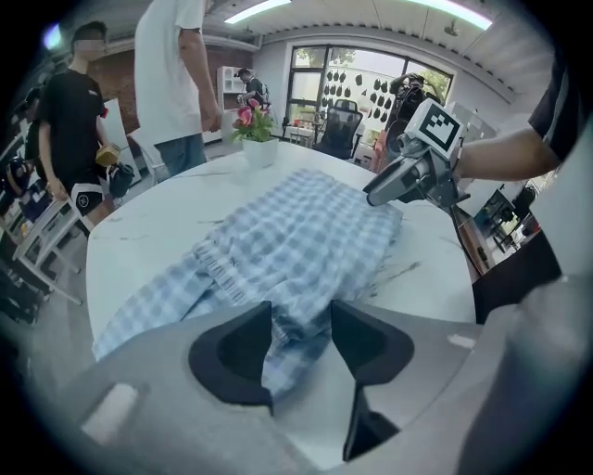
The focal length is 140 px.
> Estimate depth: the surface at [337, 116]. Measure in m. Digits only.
1.617
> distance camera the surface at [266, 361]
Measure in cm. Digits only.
9.3
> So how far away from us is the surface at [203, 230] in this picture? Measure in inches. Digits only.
7.1
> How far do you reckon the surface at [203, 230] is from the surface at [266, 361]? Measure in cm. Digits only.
18.0
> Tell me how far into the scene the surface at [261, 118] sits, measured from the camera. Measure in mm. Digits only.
254
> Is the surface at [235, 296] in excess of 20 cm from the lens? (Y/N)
N.
